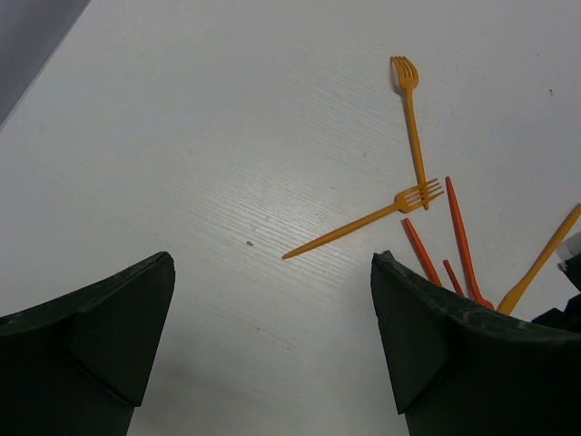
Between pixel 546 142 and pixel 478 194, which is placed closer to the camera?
pixel 478 194

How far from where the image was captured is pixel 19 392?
6.5 centimetres

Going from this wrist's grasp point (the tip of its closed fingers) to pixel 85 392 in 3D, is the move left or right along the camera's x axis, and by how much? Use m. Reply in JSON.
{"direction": "left", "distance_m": 0.042}

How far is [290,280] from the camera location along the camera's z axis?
33.8 cm

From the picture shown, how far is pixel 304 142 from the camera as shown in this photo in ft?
1.20

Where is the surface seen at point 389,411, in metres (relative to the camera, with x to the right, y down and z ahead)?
(0.100, 0.179, 0.332)

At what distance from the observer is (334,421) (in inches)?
12.71

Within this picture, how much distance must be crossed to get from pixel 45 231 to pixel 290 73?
0.923ft

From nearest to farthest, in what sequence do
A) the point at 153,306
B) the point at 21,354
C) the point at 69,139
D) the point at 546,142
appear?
the point at 21,354 → the point at 153,306 → the point at 69,139 → the point at 546,142

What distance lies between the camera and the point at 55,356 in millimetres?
74

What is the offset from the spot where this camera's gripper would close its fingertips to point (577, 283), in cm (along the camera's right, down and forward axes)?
(16.2, 1.7, 3.9)

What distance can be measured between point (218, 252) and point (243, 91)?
167mm

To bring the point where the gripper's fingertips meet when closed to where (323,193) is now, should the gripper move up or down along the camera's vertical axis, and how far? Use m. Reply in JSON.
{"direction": "up", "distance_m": 0.045}

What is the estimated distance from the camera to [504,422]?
0.208ft

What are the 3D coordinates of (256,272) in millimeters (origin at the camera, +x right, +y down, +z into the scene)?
(-25, 47, 335)

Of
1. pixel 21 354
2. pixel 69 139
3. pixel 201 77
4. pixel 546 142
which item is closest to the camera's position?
pixel 21 354

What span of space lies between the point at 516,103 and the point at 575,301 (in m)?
0.28

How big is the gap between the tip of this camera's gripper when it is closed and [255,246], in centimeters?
19.1

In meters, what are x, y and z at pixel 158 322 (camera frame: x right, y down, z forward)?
(-0.046, 0.038, 0.132)

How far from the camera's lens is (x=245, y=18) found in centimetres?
38.0

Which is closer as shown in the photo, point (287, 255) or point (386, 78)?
point (287, 255)

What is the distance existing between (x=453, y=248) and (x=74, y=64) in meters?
0.42

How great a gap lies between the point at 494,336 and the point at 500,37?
49.2cm

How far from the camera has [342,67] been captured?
38.6 cm

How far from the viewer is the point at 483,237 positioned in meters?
0.38

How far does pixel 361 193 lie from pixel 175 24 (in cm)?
26.1

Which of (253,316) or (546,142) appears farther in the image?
(546,142)
